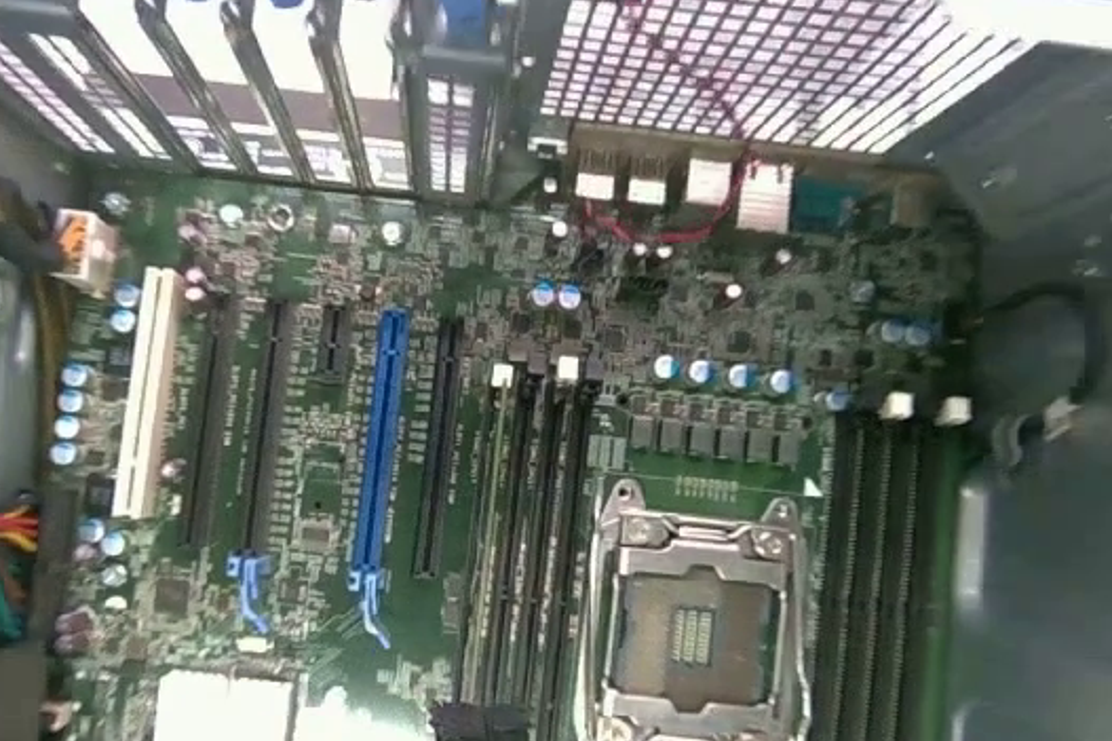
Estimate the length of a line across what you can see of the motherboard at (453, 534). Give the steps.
True span ≈ 30.5 cm
Opposite edges: (80, 534), (951, 536)
Apparent span = √((951 − 80)² + (536 − 534)²) = 871 px
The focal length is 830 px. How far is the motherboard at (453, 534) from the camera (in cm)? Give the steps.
Depth = focal length × true span ÷ apparent span = 830 × 30.5 ÷ 871 = 29.1 cm
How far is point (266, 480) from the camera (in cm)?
29.2
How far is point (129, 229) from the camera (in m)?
0.30
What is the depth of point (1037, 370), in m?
0.26
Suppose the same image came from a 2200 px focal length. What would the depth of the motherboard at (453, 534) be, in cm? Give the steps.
Depth = focal length × true span ÷ apparent span = 2200 × 30.5 ÷ 871 = 77.0 cm
